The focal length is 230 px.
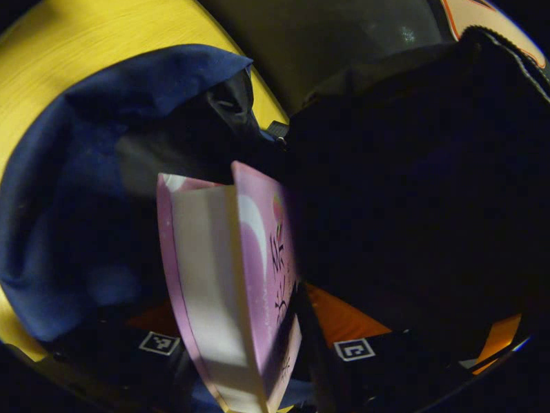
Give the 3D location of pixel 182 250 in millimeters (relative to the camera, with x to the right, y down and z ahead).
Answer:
(-28, 16, 63)

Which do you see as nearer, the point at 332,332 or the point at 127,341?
the point at 127,341

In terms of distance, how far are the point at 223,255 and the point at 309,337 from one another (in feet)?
0.18

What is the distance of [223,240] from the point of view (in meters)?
0.06

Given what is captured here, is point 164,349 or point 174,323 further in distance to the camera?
point 174,323

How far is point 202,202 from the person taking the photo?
0.06 meters

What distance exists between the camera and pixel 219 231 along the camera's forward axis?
0.06 metres

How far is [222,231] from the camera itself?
0.06 metres

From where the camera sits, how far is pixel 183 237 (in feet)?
0.20

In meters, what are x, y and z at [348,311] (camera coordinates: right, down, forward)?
(0.036, 0.057, 0.090)

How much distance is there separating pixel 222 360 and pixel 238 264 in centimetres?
4.9

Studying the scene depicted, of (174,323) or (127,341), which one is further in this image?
(174,323)

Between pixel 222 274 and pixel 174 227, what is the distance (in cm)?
2.2

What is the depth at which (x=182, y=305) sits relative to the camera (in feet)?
0.21

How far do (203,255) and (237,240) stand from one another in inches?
0.50

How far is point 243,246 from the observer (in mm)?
60

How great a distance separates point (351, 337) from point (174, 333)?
0.07 metres

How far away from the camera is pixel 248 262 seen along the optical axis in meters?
0.06

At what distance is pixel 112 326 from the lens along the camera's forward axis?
0.196 ft

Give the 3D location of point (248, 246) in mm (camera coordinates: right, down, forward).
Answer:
(-8, 13, 61)

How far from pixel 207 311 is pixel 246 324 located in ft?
0.04
